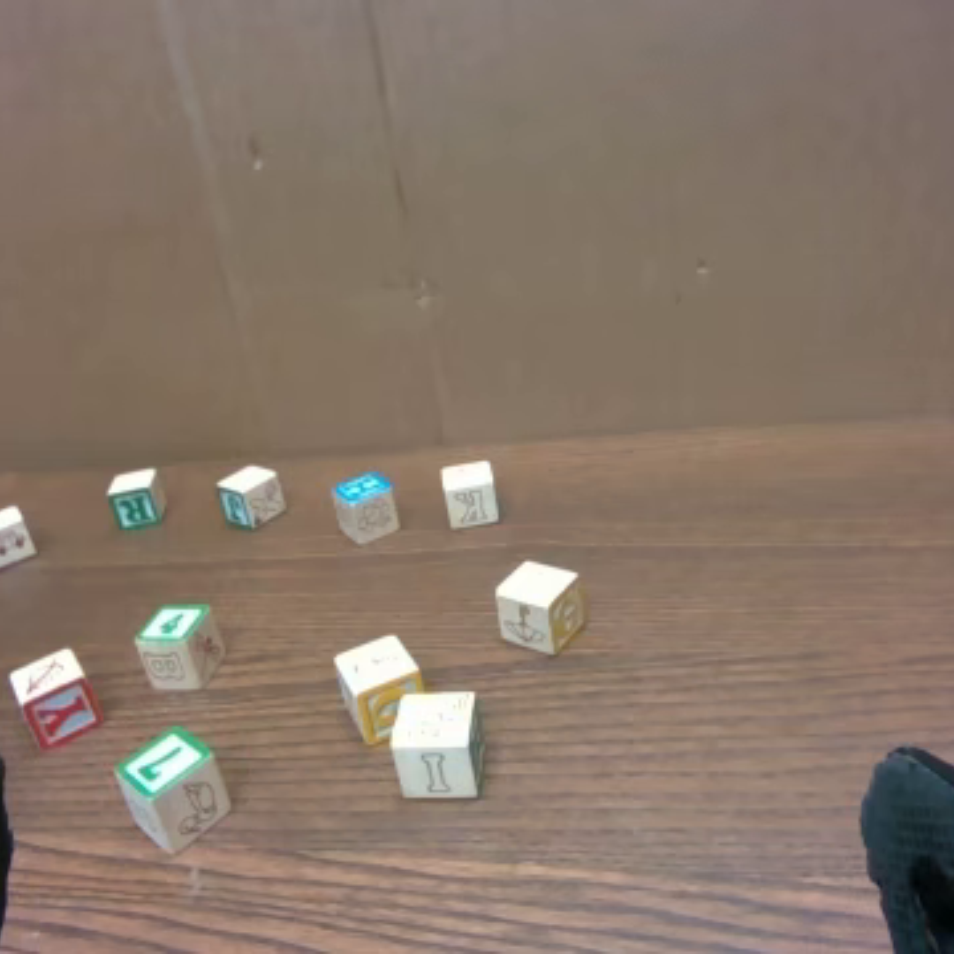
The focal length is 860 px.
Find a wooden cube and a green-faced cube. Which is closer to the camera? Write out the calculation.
Wooden cube: pixel (173, 785), depth ~ 32.8 cm
Green-faced cube: pixel (178, 645), depth ~ 41.7 cm
Comparison: 32.8 < 41.7
Closer: wooden cube
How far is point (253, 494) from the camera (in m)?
0.572
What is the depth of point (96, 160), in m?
0.624
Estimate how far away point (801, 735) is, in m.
0.339
